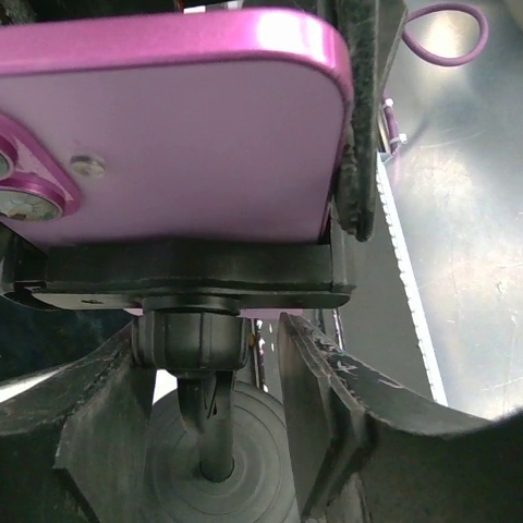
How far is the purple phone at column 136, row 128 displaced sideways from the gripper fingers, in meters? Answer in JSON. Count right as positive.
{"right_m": -0.010}
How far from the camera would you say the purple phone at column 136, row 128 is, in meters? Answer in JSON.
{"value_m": 0.065}
